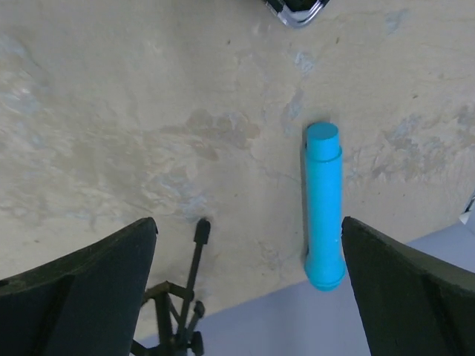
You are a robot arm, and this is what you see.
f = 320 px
How wide should I open the fingers to get around the cyan microphone near column 322, row 204? 3.3 cm
Which is closer to where the photo was taken from, the cyan microphone near column 322, row 204 or the table near column 79, row 111? the table
